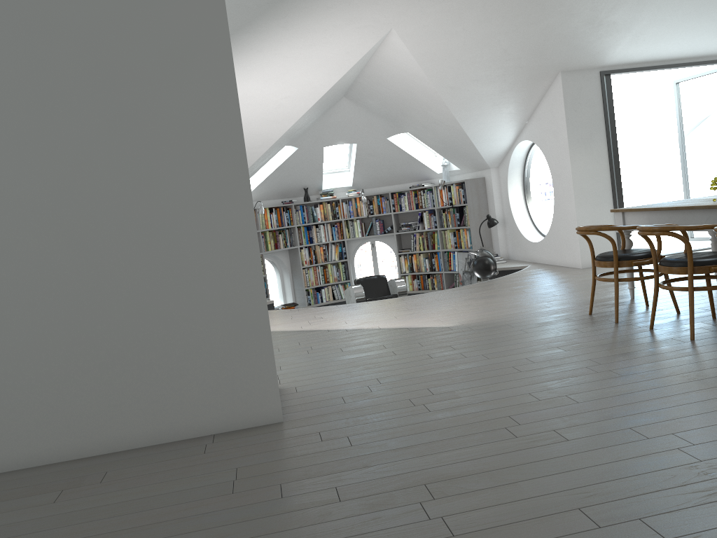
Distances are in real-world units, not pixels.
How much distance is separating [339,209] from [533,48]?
531 centimetres

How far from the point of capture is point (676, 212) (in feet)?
15.4

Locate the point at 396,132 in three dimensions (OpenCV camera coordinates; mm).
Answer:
(626, -1929, 10183)

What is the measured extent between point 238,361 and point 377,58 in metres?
5.06

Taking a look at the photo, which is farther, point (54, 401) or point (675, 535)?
point (54, 401)

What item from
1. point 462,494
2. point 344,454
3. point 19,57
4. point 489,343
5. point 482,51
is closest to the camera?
point 462,494

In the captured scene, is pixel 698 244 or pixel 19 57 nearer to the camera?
pixel 19 57

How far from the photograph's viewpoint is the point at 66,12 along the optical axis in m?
3.06

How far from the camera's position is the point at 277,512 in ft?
7.53

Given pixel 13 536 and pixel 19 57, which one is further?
pixel 19 57

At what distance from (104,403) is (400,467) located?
5.24 ft

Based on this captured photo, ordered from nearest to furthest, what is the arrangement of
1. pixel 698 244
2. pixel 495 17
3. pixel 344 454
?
pixel 344 454 → pixel 495 17 → pixel 698 244

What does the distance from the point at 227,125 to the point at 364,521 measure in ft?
6.67

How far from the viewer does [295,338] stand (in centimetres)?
564

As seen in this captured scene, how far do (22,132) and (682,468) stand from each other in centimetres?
324

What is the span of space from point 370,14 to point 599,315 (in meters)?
3.53

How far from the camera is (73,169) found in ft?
10.2

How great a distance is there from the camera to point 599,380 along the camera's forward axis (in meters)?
3.34

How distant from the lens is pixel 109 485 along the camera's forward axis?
109 inches

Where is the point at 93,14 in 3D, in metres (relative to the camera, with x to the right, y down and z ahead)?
(-1.32, -1.17, 3.09)

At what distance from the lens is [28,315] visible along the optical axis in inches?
122

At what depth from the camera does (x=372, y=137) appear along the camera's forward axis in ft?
34.5

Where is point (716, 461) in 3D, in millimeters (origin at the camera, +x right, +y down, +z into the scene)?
(1297, 766, 2247)
